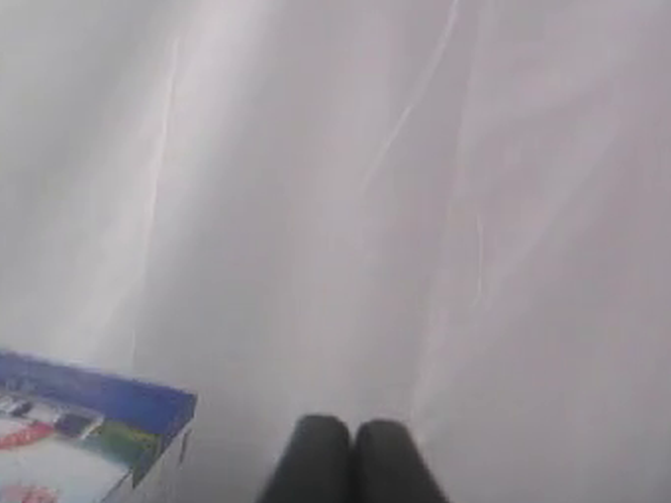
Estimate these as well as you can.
Along the viewing direction, how far away is the surface at (x=479, y=4) in cm? Roughly is fine. Answer in a sentence.
=> The surface at (x=479, y=4) sits 72 cm from the camera.
Need depth of the surface at (x=519, y=197) from the camera. [cm] Roughly is fine. Answer in a sentence.
=> The surface at (x=519, y=197) lies at roughly 75 cm from the camera.
Less than 100 cm from the camera: is that where the surface at (x=206, y=141) is?
=> Yes
how far the surface at (x=204, y=426) from the surface at (x=291, y=193)
[cm] Roughly is fine. Reply in plain English.
=> Straight-line distance, the surface at (x=204, y=426) to the surface at (x=291, y=193): 21 cm.
